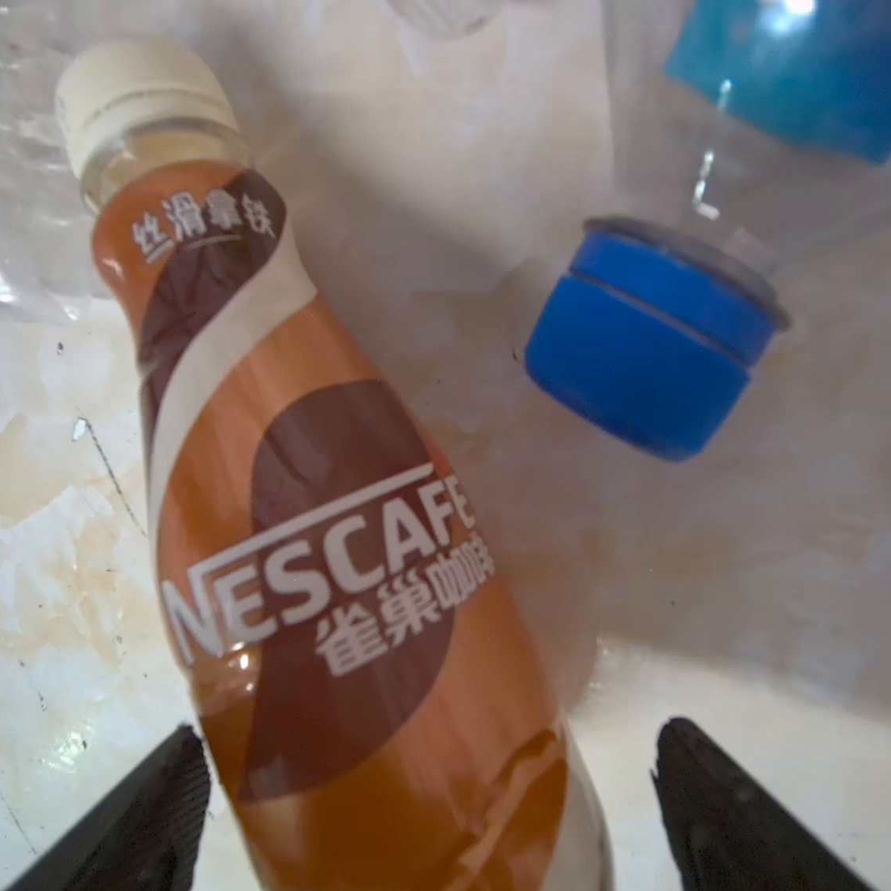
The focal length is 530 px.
Question: Which way, left or right in the camera view, would the blue cap at (645, 343) need to slide to close the horizontal gap with the brown Nescafe bottle at (350, 532)?
Answer: Left.

Question: Of the right or left border of the picture, which does the blue cap at (645, 343) sit away from?
Answer: Left.

